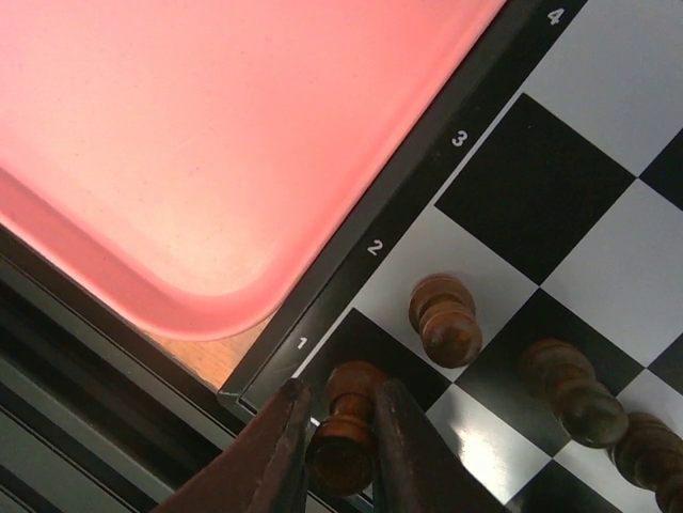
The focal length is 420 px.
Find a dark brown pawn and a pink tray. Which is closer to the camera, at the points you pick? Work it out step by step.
Dark brown pawn: at (556, 371), depth ≈ 8.8 cm
Pink tray: at (190, 144), depth ≈ 11.7 cm
Depths: 8.8 < 11.7
Answer: dark brown pawn
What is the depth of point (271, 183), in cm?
11.6
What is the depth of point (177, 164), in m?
0.12
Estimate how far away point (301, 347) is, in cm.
10.9
